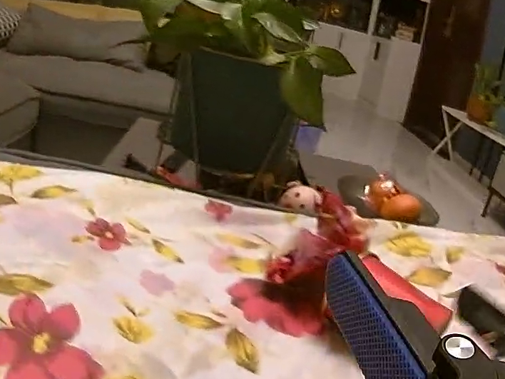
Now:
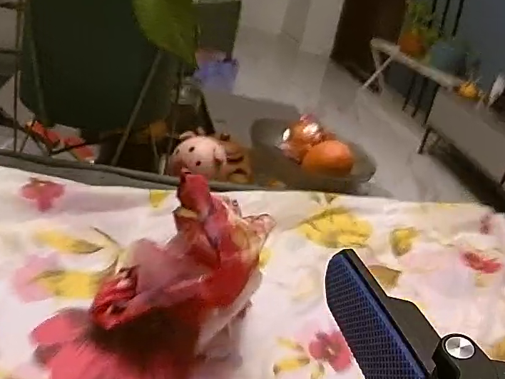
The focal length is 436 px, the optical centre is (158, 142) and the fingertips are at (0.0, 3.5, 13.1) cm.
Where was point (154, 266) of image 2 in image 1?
[308, 244]
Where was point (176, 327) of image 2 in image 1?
[317, 288]
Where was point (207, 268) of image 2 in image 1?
[341, 245]
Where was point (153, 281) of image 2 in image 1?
[308, 253]
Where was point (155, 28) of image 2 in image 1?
[295, 102]
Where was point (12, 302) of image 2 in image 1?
[211, 272]
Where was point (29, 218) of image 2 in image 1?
[210, 225]
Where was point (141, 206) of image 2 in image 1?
[281, 223]
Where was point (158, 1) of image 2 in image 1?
[296, 82]
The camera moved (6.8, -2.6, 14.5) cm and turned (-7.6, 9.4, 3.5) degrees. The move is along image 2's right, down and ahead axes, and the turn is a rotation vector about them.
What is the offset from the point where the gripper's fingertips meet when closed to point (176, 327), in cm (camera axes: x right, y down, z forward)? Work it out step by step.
Match in image 1: (317, 288)
Lens distortion: noticeable, but triangulation still works here
Corrected for the turn = (317, 288) rotated by (7.6, -9.4, -3.5) degrees = (242, 214)
Parallax in y = 214 - 327 = -113 px
Pixels from centre = 214 - 142 = 72 px
Depth = (focal length · move down - pixels from centre · move ahead) / parallax = (436 · (-2.6) - 72 · 14.5) / (-113) = (-1133.6 - 1044) / (-113) = -2177.6 / (-113) = 19.3 cm
Right of the camera ≈ 0.9 cm
Down from the camera ≈ 8.7 cm
From the fingertips = (right, down, depth) - fingertips = (0.9, 8.7, 19.3) - (0.0, 3.5, 13.1) = (0.9, 5.2, 6.2) cm
Between the fingers? no
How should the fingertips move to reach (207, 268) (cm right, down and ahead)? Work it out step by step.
Match in image 1: (341, 245)
Lens distortion: too large to triangulate
Estimated depth ≈ 18.2 cm
Right of the camera ≈ 2.2 cm
Down from the camera ≈ 5.4 cm
From the fingertips = (right, down, depth) - fingertips = (2.2, 5.4, 18.2) - (0.0, 3.5, 13.1) = (2.2, 1.9, 5.1) cm
Between the fingers? no
